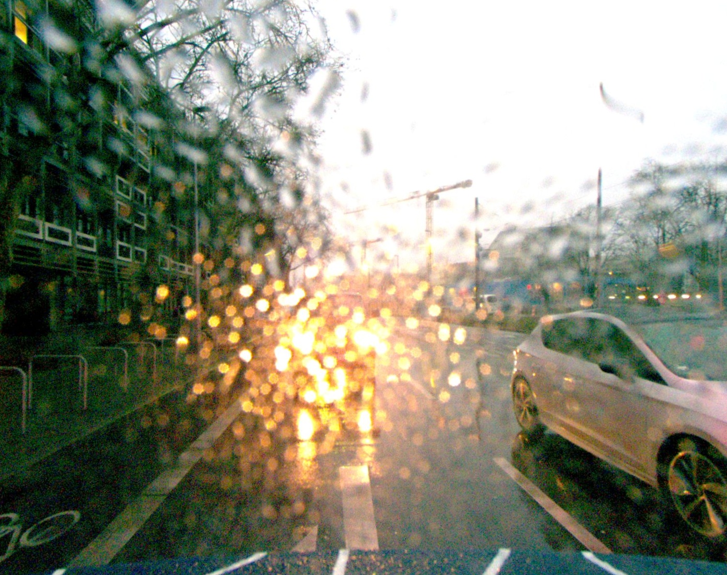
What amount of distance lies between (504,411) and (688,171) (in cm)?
7812

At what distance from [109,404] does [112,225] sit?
2584cm

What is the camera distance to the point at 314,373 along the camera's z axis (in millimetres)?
9300

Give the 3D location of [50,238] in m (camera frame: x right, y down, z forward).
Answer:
(-15.48, -2.40, 23.01)

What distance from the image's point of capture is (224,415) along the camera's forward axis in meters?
7.44

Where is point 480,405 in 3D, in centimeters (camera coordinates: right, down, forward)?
(189, 194, 774)

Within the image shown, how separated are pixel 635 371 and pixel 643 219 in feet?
204

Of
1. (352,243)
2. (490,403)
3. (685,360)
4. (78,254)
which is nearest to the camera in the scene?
(685,360)

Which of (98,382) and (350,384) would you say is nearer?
(350,384)

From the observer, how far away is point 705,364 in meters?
4.53

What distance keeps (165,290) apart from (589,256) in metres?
60.1

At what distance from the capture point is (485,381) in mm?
9924

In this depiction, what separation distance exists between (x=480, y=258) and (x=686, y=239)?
49962mm

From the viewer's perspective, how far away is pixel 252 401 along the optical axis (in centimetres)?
850

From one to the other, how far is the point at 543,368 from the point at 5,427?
7385 mm

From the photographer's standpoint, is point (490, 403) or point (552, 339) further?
point (490, 403)

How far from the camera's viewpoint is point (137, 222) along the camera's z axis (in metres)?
34.1

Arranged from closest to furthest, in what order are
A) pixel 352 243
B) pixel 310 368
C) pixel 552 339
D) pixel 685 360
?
1. pixel 685 360
2. pixel 552 339
3. pixel 310 368
4. pixel 352 243

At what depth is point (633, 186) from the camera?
70682 millimetres

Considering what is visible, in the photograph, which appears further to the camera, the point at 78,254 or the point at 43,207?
the point at 78,254

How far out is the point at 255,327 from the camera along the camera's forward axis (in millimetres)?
35956

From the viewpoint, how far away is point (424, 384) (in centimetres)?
967

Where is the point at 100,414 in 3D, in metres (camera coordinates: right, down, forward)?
(-4.23, 2.04, 7.36)
